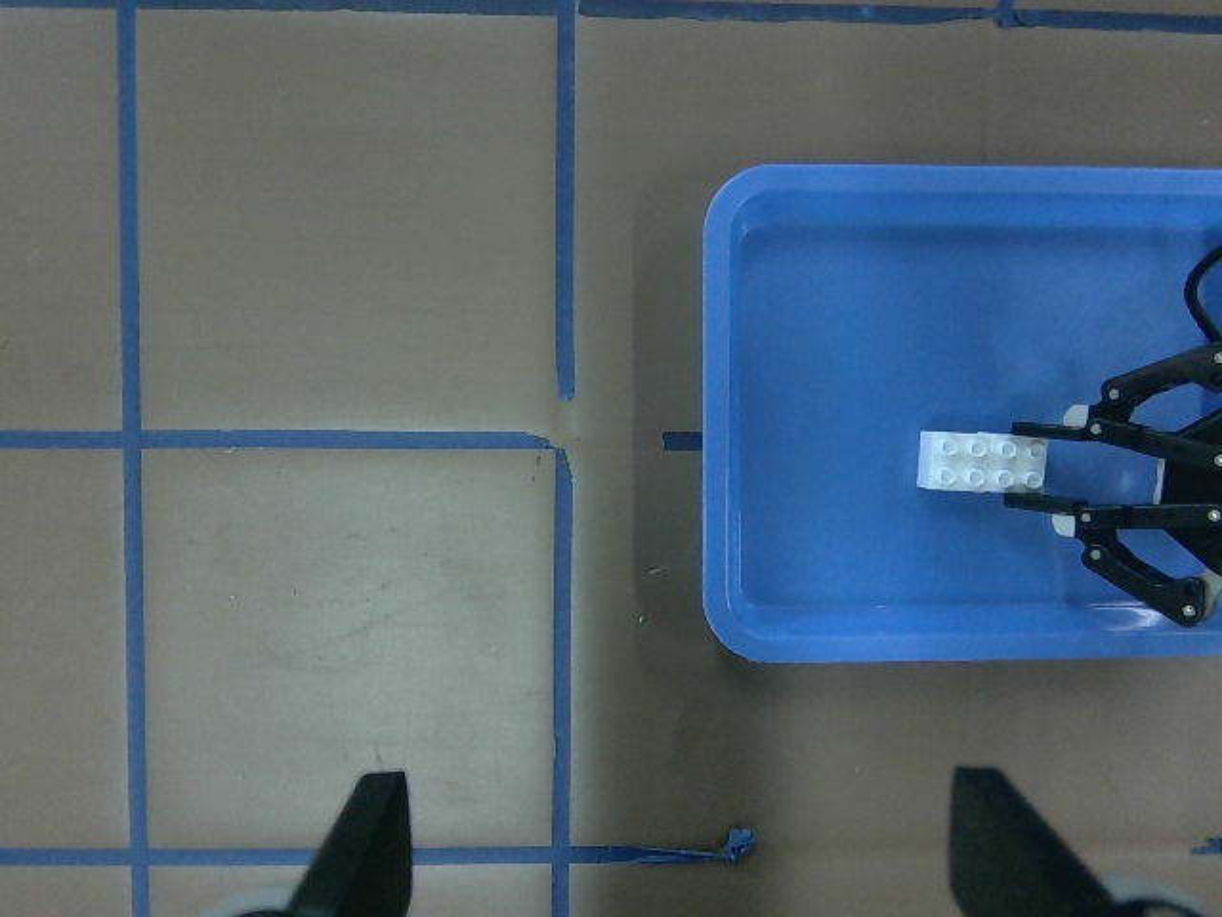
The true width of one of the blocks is three centimetres.
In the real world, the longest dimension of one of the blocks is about seven centimetres.
